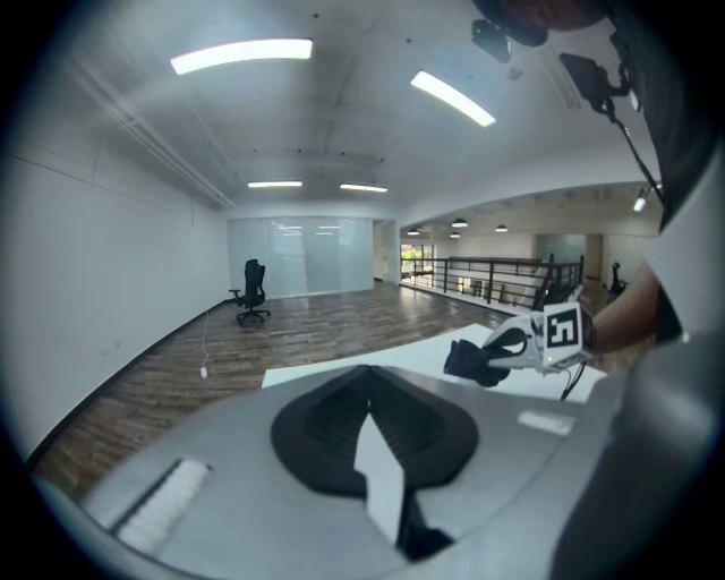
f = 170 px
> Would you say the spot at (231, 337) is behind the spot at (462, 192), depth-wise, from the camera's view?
no
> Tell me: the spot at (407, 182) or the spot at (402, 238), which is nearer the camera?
the spot at (407, 182)
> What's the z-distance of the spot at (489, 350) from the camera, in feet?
roughly 0.9 ft
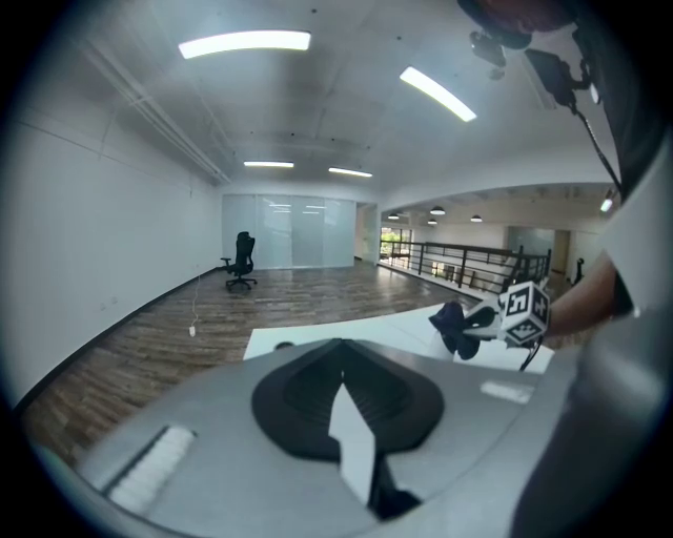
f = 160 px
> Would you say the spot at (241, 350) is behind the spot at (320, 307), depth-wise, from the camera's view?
no
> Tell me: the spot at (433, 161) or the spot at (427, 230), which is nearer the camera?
the spot at (433, 161)
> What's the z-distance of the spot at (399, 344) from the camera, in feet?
roughly 1.4 ft
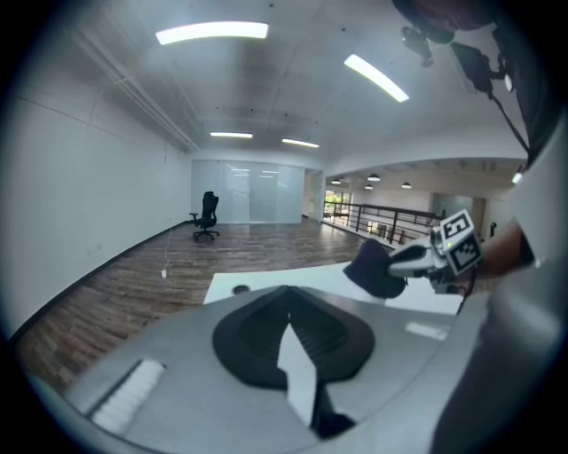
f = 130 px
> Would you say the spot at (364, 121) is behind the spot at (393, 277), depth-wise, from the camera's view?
yes
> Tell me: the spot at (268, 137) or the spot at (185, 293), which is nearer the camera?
the spot at (185, 293)
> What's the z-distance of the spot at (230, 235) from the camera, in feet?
roughly 10.3 ft
